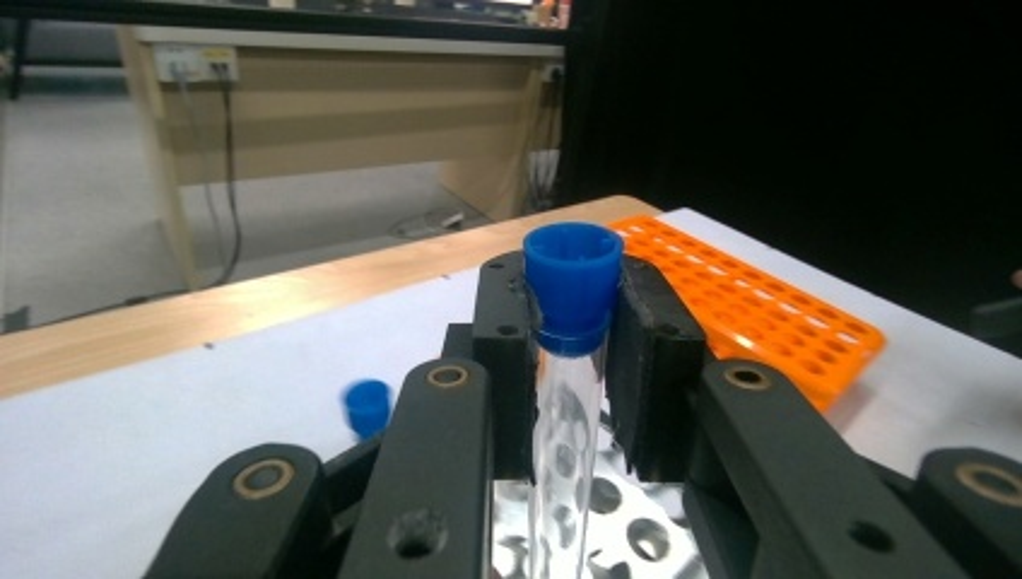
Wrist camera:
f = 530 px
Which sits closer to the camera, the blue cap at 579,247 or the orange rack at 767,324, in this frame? The blue cap.
